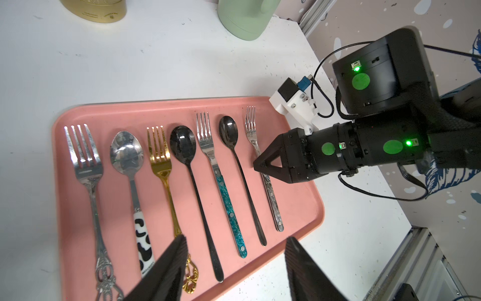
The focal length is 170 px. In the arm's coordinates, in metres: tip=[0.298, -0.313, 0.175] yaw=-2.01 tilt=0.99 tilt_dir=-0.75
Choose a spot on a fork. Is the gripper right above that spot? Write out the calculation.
Fork: at (89, 169)
Where the gripper would land: (187, 238)
Gap right in the image ≈ -0.128 m
Gap up in the image ≈ 0.072 m
Image right, in the arm's axes = (cos(yaw), sin(yaw)) = (cos(-2.01), sin(-2.01)) = (-0.425, -0.905)
Image up, in the arm's axes = (-sin(yaw), cos(yaw)) = (0.905, -0.425)
Move = gap right × image right + gap up × image up = -0.128 × (-0.425, -0.905) + 0.072 × (0.905, -0.425) = (0.120, 0.085) m
Target = tip + move = (0.298, -0.313) + (0.120, 0.085) = (0.418, -0.228) m
Length of the move = √(0.120² + 0.085²) = 0.147 m
Lined up (within 0.02 m)? 0.147 ≥ 0.02, so no
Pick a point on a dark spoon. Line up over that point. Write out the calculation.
Dark spoon: at (183, 145)
Where the gripper would land: (187, 238)
Gap right in the image ≈ -0.024 m
Gap up in the image ≈ 0.117 m
Image right, in the arm's axes = (cos(yaw), sin(yaw)) = (cos(-2.01), sin(-2.01)) = (-0.425, -0.905)
Image up, in the arm's axes = (-sin(yaw), cos(yaw)) = (0.905, -0.425)
Move = gap right × image right + gap up × image up = -0.024 × (-0.425, -0.905) + 0.117 × (0.905, -0.425) = (0.116, -0.028) m
Target = tip + move = (0.298, -0.313) + (0.116, -0.028) = (0.414, -0.341) m
Length of the move = √(0.116² + (-0.028)²) = 0.119 m
Lined up before the move (within 0.02 m)? 0.119 ≥ 0.02, so no
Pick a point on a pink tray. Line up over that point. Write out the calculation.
Pink tray: at (109, 118)
Where the gripper would land: (187, 238)
Gap right in the image ≈ -0.128 m
Gap up in the image ≈ 0.144 m
Image right, in the arm's axes = (cos(yaw), sin(yaw)) = (cos(-2.01), sin(-2.01)) = (-0.425, -0.905)
Image up, in the arm's axes = (-sin(yaw), cos(yaw)) = (0.905, -0.425)
Move = gap right × image right + gap up × image up = -0.128 × (-0.425, -0.905) + 0.144 × (0.905, -0.425) = (0.185, 0.055) m
Target = tip + move = (0.298, -0.313) + (0.185, 0.055) = (0.483, -0.258) m
Length of the move = √(0.185² + 0.055²) = 0.193 m
Lined up before the move (within 0.02 m)? 0.193 ≥ 0.02, so no
